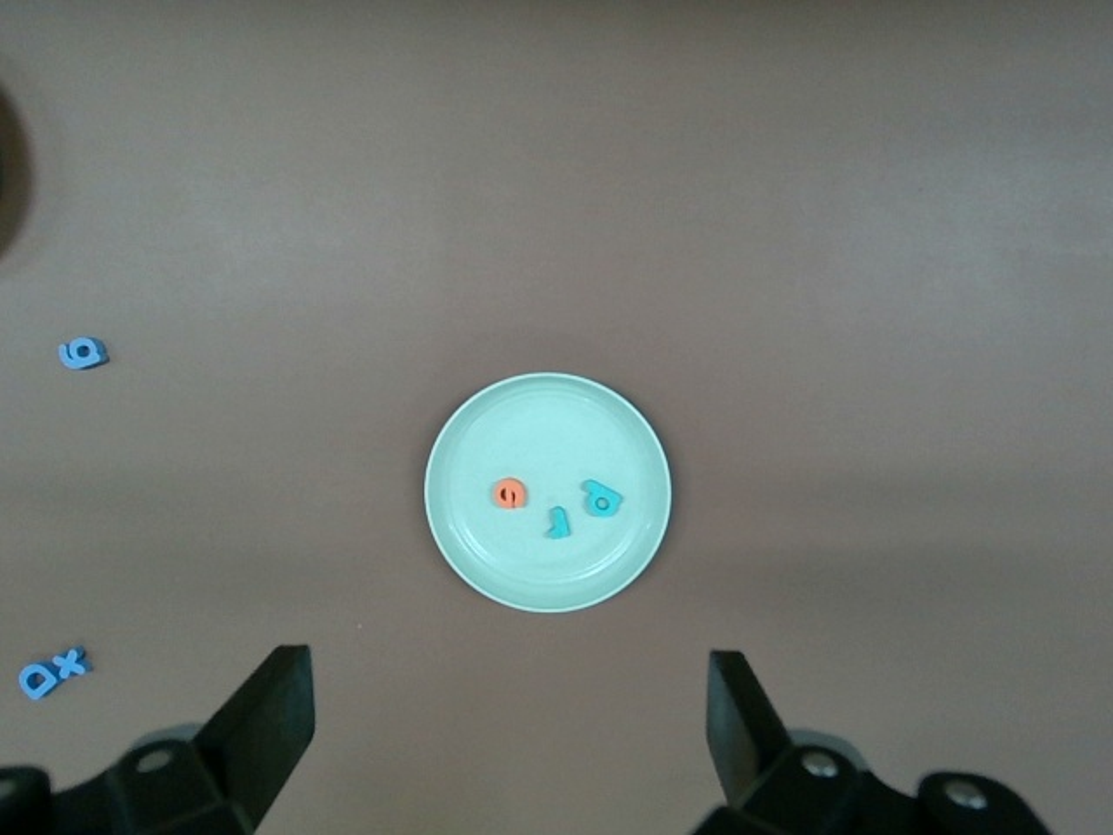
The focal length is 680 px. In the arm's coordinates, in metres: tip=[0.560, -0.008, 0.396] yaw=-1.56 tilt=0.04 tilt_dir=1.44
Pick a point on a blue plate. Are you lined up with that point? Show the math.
Blue plate: at (559, 434)
Going straight down, the gripper lands at: (564, 440)
Gap right in the picture: about -0.004 m
Gap up in the picture: about 0.005 m
Picture right, in the arm's axes = (cos(yaw), sin(yaw)) = (cos(-1.56), sin(-1.56)) = (0.011, -1.000)
Picture up, in the arm's axes = (-sin(yaw), cos(yaw)) = (1.000, 0.011)
Move = gap right * picture right + gap up * picture up = -0.004 * (0.011, -1.000) + 0.005 * (1.000, 0.011) = (0.005, 0.004) m
Target = tip + move = (0.560, -0.008) + (0.005, 0.004) = (0.565, -0.004) m
Length of the move = sqrt(0.005^2 + 0.004^2) = 0.006 m
Lined up (within 0.02 m)? 0.006 < 0.02, so yes
